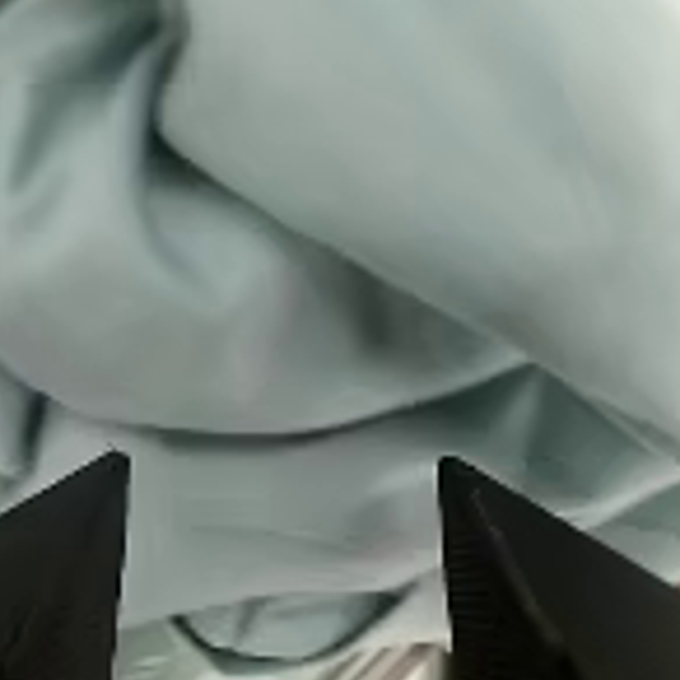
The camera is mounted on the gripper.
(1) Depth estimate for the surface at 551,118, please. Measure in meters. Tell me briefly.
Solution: Maybe 0.156 metres.
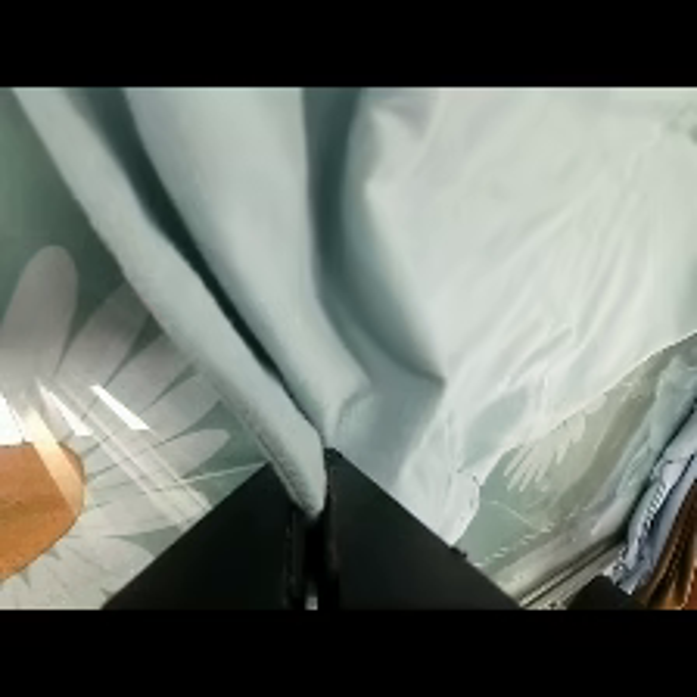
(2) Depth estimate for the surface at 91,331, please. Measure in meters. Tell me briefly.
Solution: Maybe 0.154 metres.
